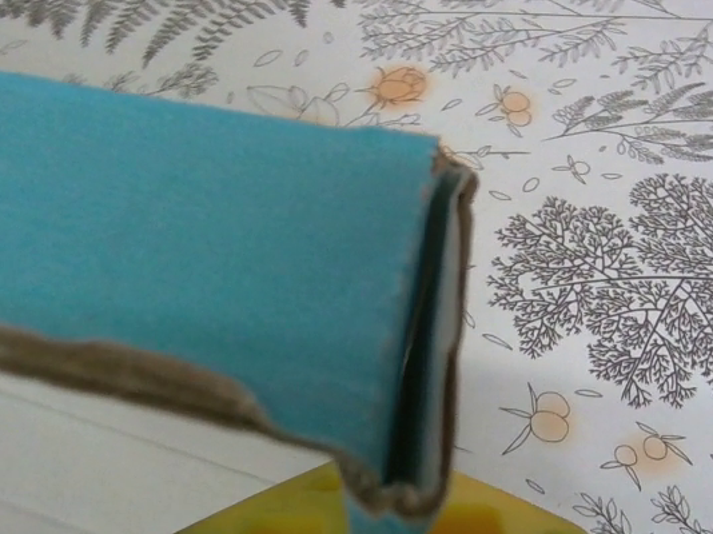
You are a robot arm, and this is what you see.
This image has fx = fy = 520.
closer one (the spot at (621, 204), the spot at (18, 70)): the spot at (621, 204)
closer one (the spot at (601, 75), the spot at (665, 290)): the spot at (665, 290)
closer one (the spot at (204, 104), the spot at (669, 405)): the spot at (669, 405)
the spot at (621, 204) to the spot at (18, 70) dist: 243 millimetres
point-to-point distance the spot at (669, 405)–the spot at (665, 290): 38 millimetres
the spot at (504, 377) camera depth: 158 millimetres
